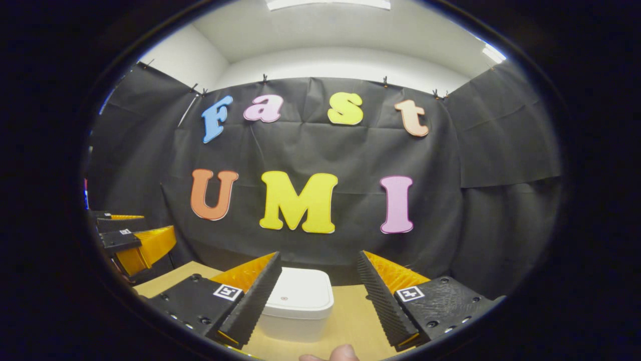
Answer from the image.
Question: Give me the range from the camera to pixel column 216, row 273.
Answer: Roughly 58.1 centimetres

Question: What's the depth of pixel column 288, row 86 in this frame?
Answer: Roughly 79.0 centimetres

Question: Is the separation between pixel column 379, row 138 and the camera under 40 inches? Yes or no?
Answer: Yes

